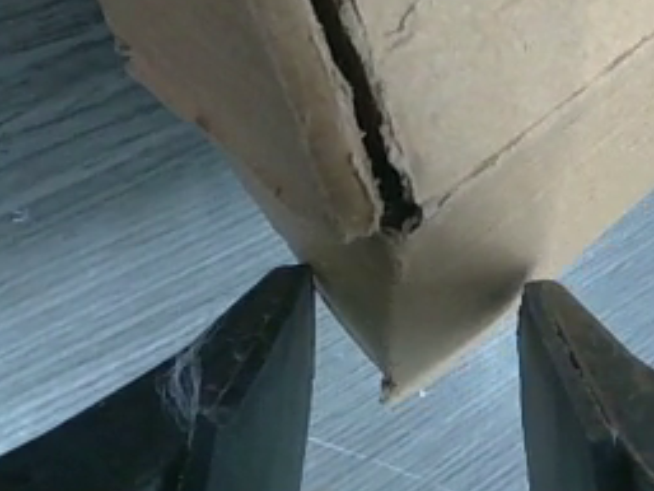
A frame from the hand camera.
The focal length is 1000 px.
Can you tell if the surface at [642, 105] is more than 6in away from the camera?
No.
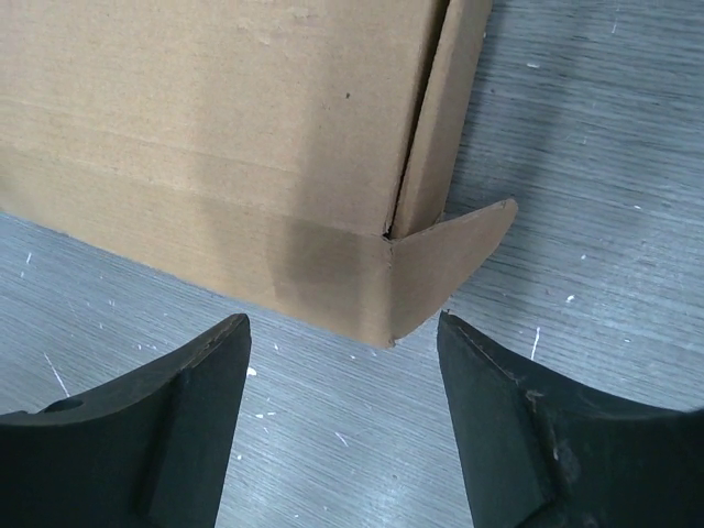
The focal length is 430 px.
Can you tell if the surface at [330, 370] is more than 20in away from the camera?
No.
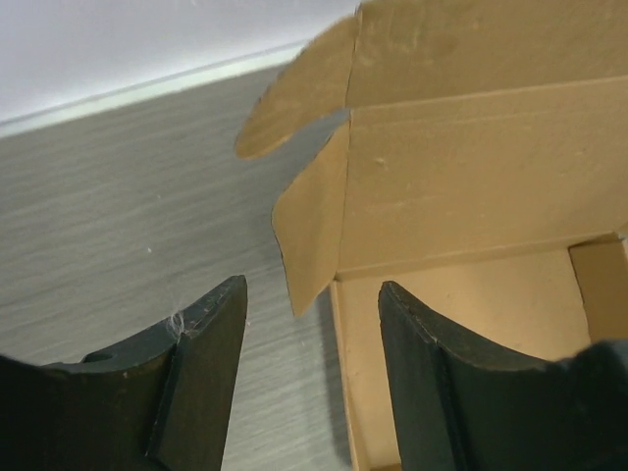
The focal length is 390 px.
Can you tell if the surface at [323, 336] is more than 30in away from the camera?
No.
